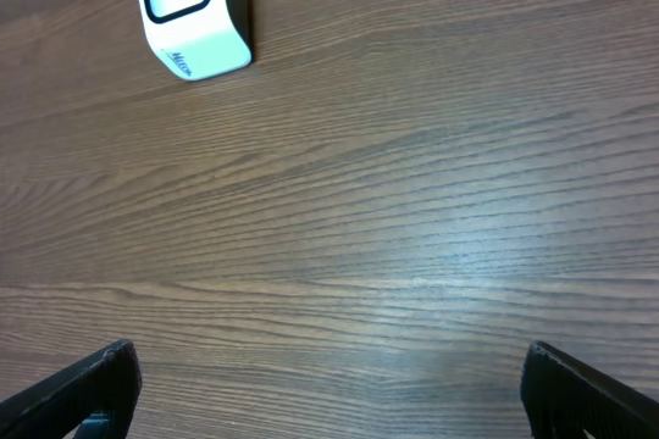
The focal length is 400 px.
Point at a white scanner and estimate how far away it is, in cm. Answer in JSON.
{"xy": [198, 34], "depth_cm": 35.5}
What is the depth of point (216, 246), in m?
0.368
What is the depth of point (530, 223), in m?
0.283
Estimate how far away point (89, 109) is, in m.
0.466
